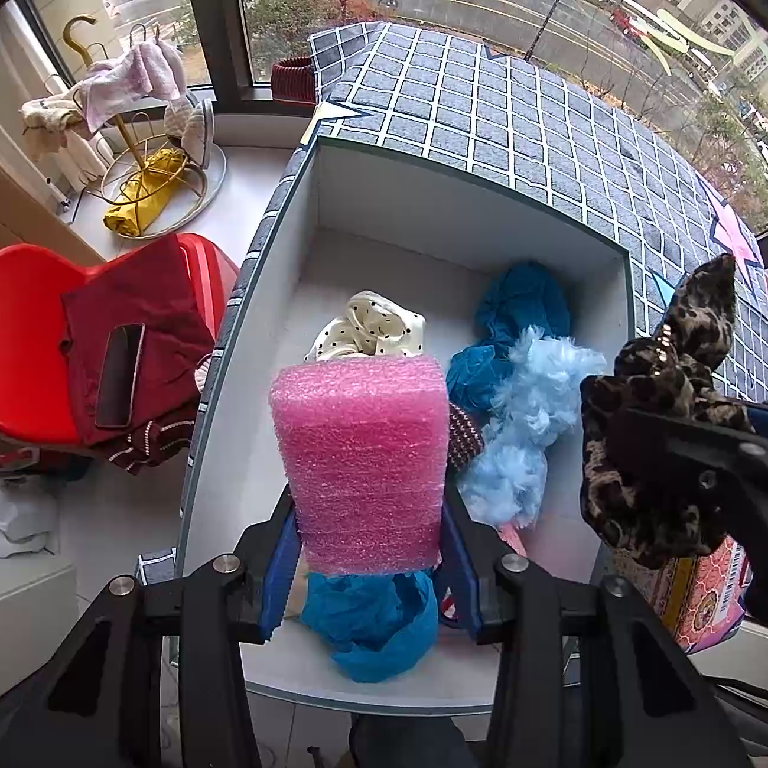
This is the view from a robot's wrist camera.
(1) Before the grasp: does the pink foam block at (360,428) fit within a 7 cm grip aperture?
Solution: Yep
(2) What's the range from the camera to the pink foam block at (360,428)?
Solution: 8.3 cm.
